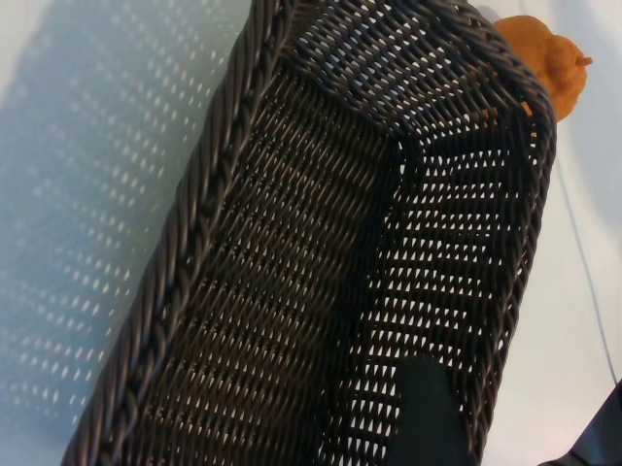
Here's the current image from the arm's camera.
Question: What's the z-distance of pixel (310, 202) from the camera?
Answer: 31.5 cm

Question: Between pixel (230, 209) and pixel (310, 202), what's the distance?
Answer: 5.6 cm

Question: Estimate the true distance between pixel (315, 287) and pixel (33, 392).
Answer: 16.0 cm

